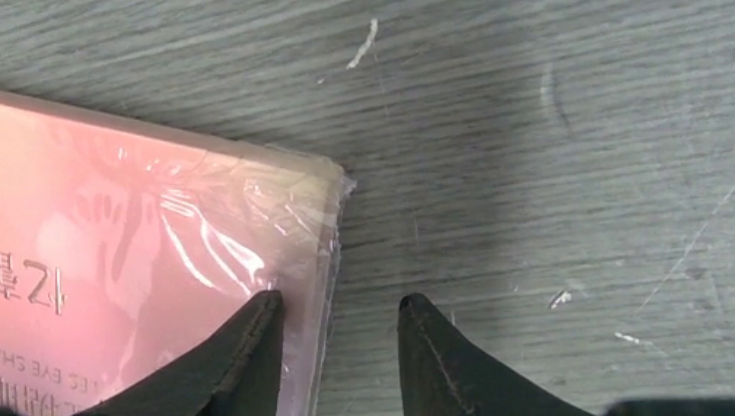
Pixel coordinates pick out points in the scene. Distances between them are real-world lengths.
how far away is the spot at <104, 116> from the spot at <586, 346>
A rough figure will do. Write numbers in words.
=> five inches
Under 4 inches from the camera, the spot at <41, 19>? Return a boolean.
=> false
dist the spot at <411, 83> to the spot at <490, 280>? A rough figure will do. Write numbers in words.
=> two inches
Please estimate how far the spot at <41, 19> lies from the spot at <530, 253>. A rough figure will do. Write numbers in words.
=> five inches
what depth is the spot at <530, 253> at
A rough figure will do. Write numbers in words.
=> six inches
